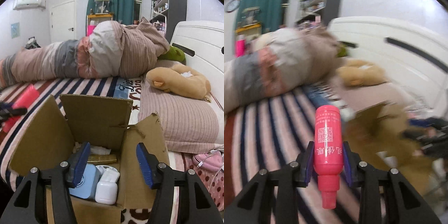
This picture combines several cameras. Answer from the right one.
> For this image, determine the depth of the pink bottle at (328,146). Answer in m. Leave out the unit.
0.103
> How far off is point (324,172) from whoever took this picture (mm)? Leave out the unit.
89
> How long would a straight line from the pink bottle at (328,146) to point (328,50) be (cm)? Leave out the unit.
57.5
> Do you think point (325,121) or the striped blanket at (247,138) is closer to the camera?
point (325,121)
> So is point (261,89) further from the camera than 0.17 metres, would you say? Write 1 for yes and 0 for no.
1
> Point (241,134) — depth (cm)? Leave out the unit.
27.9
